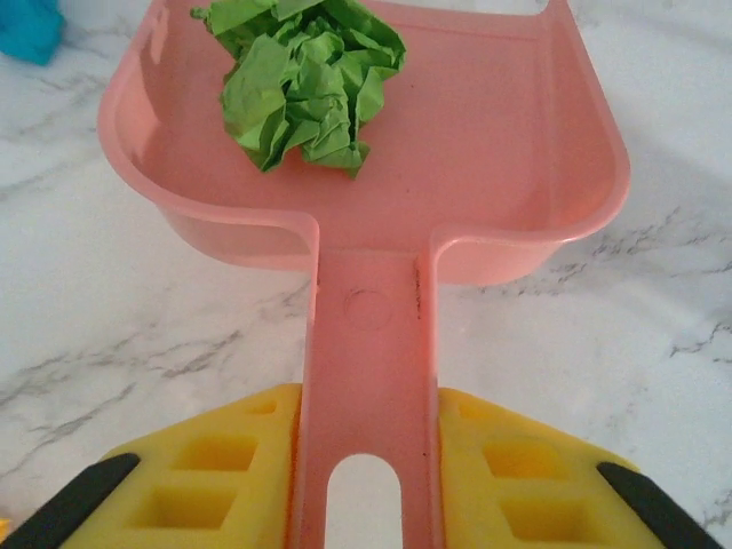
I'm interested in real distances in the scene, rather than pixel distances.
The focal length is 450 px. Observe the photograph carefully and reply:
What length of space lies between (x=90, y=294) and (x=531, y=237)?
15.4cm

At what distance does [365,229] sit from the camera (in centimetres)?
13.6

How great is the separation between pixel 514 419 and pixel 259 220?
6.1 cm

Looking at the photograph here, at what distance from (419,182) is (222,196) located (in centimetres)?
6.1

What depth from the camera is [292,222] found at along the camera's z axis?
0.089 m

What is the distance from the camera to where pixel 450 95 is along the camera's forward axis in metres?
0.159

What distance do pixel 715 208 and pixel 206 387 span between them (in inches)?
8.83

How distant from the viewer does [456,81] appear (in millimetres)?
162

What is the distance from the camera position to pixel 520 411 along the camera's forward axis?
159 millimetres

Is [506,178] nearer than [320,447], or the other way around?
[320,447]

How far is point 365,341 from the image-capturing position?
86 mm

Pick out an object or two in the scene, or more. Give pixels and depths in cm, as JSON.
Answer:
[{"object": "crumpled green scrap", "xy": [307, 86], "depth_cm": 12.2}, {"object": "pink dustpan", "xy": [492, 172], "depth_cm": 14.8}]

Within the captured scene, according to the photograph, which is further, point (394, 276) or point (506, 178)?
point (506, 178)

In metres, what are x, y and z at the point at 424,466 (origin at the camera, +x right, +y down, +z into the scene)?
(0.011, 0.034, 0.078)

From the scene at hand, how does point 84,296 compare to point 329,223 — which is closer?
point 329,223

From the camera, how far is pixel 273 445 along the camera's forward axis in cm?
6.9

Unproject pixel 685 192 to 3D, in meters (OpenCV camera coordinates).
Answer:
(0.143, -0.036, 0.198)

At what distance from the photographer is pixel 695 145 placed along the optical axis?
0.208m
